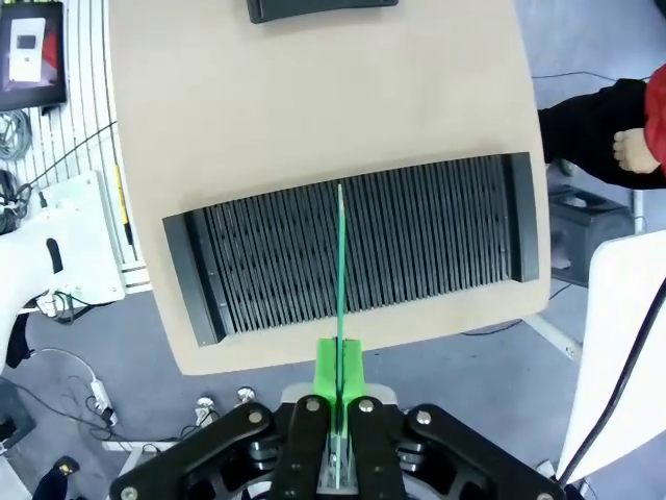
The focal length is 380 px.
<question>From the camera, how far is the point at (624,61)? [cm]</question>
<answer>120.7 cm</answer>
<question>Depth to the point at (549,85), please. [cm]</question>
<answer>126.2 cm</answer>
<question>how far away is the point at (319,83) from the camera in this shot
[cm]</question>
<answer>44.6 cm</answer>
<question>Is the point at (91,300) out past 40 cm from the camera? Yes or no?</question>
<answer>yes</answer>
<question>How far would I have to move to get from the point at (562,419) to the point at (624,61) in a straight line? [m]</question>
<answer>1.935 m</answer>
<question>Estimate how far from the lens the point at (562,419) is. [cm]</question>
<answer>170.5 cm</answer>
